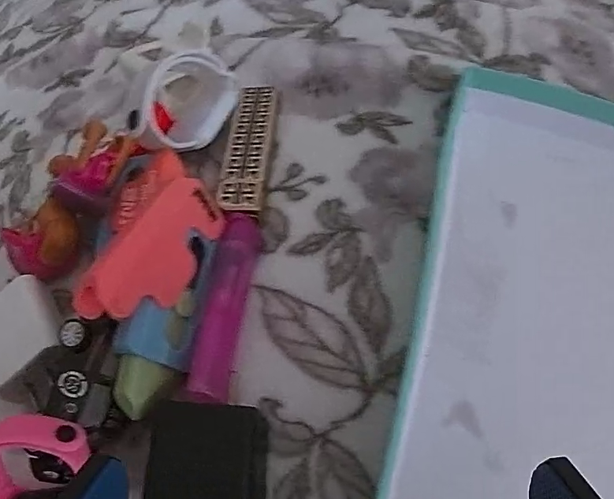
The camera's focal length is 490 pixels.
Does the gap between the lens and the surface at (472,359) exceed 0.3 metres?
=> no
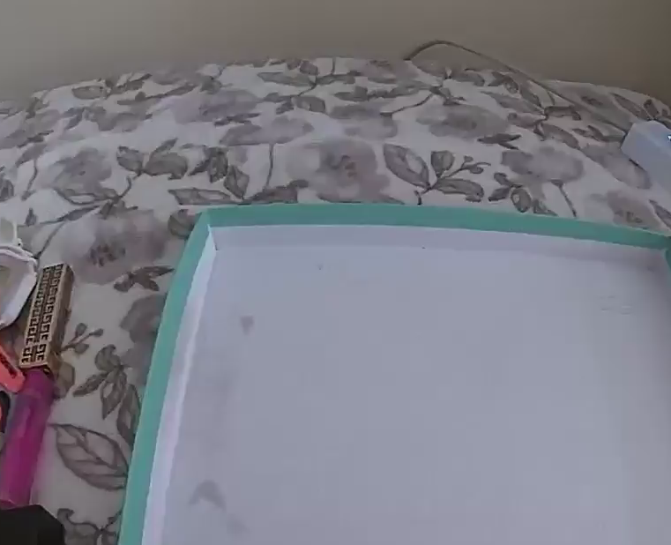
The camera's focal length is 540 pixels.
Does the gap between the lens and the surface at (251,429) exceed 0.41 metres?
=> no
